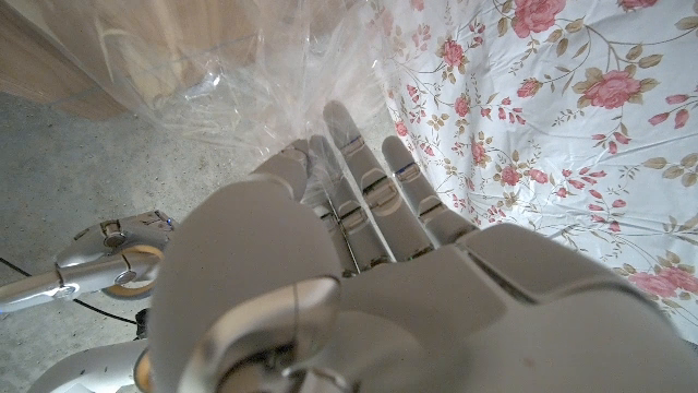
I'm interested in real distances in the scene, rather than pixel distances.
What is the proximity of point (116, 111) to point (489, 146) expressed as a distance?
0.949 m

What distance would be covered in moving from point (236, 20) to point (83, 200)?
57.0cm

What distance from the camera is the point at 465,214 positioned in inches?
33.82

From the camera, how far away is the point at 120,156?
638mm

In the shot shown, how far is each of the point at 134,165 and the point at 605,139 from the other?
1.063 meters

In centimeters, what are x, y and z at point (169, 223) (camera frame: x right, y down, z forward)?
(-17.8, 1.9, 24.9)

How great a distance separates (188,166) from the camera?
71.8 centimetres

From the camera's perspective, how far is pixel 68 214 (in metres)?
0.597

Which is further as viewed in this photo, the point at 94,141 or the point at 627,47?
the point at 94,141

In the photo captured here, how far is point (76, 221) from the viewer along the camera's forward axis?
1.989 feet

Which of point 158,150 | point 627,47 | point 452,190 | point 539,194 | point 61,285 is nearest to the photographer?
point 61,285

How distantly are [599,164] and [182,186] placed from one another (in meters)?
0.997

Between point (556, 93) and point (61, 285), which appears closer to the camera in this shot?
point (61, 285)

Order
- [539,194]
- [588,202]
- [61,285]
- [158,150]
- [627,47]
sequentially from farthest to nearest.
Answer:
[158,150] → [539,194] → [588,202] → [627,47] → [61,285]

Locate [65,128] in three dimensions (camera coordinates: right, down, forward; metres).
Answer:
(-0.664, -0.164, 0.581)

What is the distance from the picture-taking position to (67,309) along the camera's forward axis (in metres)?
0.622

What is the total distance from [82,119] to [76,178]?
134 mm

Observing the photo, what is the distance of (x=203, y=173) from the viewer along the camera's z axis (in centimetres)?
74.1

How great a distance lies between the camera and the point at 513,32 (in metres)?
0.478

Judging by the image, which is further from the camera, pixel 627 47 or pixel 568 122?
pixel 568 122

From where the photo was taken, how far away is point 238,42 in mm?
537

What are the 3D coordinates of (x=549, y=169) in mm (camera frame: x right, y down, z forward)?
(461, -68, 543)

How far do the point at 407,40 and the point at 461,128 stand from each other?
0.903 feet
